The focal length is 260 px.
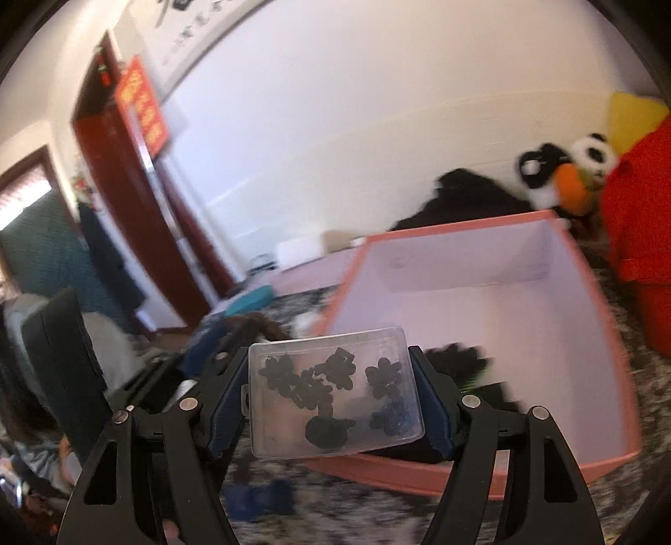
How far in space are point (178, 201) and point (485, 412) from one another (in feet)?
4.044

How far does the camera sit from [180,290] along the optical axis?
64.84 inches

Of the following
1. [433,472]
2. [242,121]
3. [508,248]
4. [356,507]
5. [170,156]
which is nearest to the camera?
[433,472]

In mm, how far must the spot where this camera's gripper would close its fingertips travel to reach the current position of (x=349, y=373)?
31

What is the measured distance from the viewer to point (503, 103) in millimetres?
393

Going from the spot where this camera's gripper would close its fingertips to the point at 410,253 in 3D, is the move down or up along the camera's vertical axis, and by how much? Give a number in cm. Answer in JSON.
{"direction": "up", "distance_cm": 8.9}

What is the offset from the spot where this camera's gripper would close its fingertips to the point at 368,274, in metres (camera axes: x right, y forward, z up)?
(0.059, 0.280, 0.054)

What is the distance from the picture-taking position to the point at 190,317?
173.6cm

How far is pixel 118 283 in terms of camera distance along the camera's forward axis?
172.4cm

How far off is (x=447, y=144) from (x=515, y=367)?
1.738 feet

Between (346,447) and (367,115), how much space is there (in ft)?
2.245

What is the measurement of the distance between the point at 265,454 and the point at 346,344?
57 mm

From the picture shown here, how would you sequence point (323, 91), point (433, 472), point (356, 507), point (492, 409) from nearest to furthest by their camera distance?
1. point (492, 409)
2. point (433, 472)
3. point (356, 507)
4. point (323, 91)

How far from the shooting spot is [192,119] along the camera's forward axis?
704 mm

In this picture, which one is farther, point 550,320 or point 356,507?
point 550,320

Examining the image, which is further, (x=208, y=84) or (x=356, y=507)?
(x=208, y=84)

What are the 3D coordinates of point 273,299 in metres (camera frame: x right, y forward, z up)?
(-0.150, 0.668, -0.038)

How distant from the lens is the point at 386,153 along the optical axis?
1.959 feet

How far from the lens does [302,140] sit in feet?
2.135

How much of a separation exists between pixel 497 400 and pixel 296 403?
25.5 cm

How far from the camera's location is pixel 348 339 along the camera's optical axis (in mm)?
107

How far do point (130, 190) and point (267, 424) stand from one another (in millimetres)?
1867

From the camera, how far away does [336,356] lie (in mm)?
103

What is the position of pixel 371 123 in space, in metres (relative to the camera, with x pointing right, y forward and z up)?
(0.105, 0.560, 0.413)

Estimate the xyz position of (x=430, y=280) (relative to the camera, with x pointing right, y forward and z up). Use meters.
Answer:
(0.175, 0.429, 0.009)

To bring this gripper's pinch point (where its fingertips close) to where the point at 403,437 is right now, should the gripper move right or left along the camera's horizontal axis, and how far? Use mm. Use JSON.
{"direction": "right", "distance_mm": 27}

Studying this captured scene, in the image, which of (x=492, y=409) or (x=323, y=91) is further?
(x=323, y=91)
